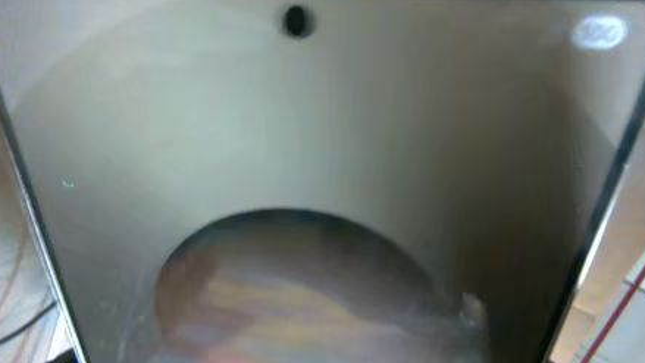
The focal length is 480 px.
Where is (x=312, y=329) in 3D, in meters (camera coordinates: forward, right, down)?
(0.078, -0.002, 0.025)

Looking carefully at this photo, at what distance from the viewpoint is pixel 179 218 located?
68mm

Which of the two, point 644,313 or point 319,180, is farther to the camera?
point 644,313

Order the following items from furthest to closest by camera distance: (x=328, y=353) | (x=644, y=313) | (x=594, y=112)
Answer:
(x=644, y=313) → (x=328, y=353) → (x=594, y=112)

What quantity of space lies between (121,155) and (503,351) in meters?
0.067

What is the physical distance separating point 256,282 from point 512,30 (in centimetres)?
4.9

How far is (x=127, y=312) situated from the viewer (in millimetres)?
76

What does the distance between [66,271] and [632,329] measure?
11.530 feet

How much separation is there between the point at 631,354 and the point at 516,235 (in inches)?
138.71

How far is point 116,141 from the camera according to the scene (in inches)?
2.46

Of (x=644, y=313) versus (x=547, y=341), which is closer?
(x=547, y=341)

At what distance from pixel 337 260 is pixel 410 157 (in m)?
0.020

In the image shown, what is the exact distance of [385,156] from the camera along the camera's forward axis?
0.063 metres

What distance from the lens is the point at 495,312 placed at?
75 millimetres

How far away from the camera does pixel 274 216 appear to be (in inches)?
2.66

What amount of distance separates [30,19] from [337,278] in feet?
0.173

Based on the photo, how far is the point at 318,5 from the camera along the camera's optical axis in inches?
2.10

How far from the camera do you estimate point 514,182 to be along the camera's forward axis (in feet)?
0.210

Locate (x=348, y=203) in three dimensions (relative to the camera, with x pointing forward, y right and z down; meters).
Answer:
(0.066, 0.004, 0.003)

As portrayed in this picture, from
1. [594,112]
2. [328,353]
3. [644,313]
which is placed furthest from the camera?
[644,313]

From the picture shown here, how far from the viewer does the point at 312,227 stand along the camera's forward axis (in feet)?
0.224

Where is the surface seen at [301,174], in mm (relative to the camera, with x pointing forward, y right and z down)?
(64, -3, -1)

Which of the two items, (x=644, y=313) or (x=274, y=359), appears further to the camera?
(x=644, y=313)
